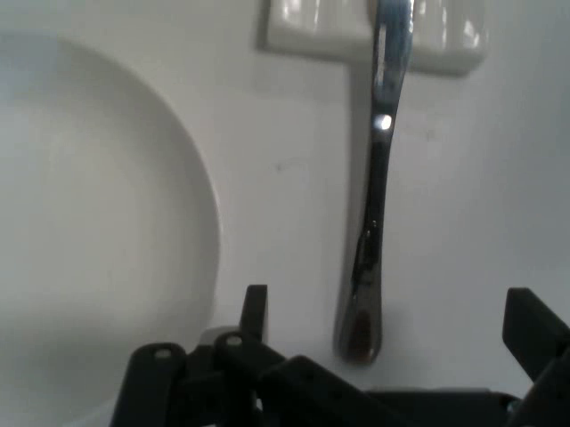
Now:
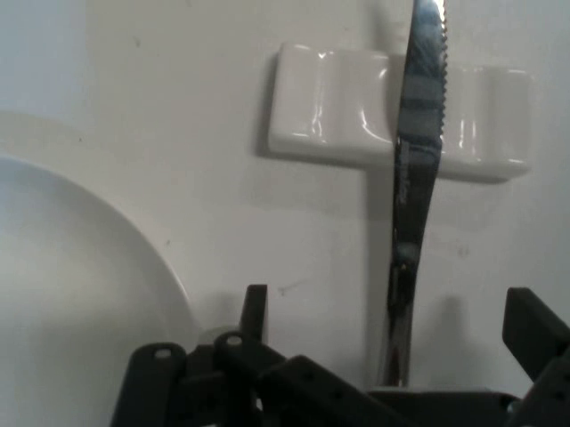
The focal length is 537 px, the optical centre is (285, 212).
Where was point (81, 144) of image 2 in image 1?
[106, 37]
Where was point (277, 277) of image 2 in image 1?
[274, 153]
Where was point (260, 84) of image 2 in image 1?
out of view
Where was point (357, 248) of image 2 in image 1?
[342, 130]
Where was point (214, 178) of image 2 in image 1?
[220, 68]
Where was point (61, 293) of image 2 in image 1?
[92, 161]
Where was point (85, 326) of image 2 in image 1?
[113, 189]
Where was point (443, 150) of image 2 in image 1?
[414, 39]
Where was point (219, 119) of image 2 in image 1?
[224, 18]
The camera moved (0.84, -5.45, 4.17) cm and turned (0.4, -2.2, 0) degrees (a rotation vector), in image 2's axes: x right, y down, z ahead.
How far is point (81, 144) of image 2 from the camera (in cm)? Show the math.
In image 1: (106, 37)
Lens distortion: small
With the camera's turn undone = (106, 37) rotated by (-0.4, 2.2, 0) degrees = (129, 43)
Disparity in y = 43 - 144 = -101 px
Pixels from centre = 43 - 212 = -169 px
Depth = (focal length · move down - pixels from centre · move ahead) / disparity = (537 · (-5.45) - (-169) · 4.17) / (-101) = (-2926.65 - (-704.73)) / (-101) = -2221.92 / (-101) = 22.0 cm
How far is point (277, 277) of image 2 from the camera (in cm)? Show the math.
In image 1: (274, 153)
Lens distortion: small
With the camera's turn undone = (274, 153) rotated by (-0.4, 2.2, 0) degrees = (295, 157)
Disparity in y = 157 - 277 = -120 px
Pixels from centre = 157 - 212 = -55 px
Depth = (focal length · move down - pixels from centre · move ahead) / disparity = (537 · (-5.45) - (-55) · 4.17) / (-120) = (-2926.65 - (-229.35)) / (-120) = -2697.3 / (-120) = 22.5 cm
